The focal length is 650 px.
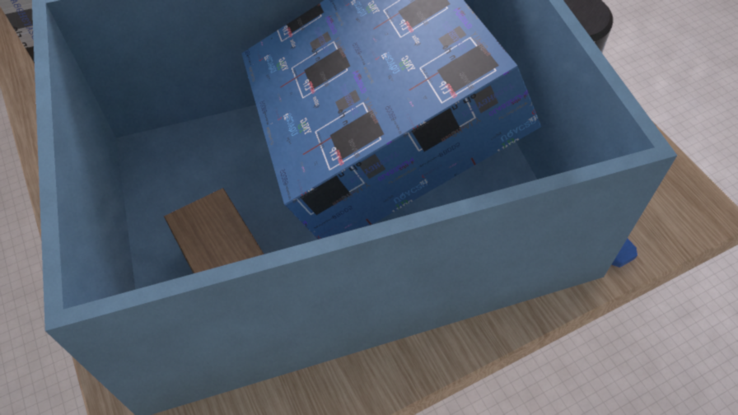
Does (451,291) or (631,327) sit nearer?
(451,291)

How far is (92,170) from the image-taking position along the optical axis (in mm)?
527

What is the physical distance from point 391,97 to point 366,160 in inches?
2.04

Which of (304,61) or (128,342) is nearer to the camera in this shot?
(128,342)

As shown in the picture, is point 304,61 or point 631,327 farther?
point 631,327

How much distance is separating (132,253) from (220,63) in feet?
0.640

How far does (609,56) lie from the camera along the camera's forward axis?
1.810 metres

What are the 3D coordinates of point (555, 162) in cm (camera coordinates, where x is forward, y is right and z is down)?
(57.7, 16.4, -4.0)

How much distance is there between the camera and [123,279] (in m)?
0.531

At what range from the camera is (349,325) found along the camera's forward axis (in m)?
0.486

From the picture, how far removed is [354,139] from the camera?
1.461ft

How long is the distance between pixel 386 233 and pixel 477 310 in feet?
0.585

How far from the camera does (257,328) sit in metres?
0.444

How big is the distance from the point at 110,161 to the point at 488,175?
1.158 feet

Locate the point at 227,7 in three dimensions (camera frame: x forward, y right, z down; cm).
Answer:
(57.6, -12.4, -17.6)

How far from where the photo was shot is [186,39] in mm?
591

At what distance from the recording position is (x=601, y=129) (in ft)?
1.603
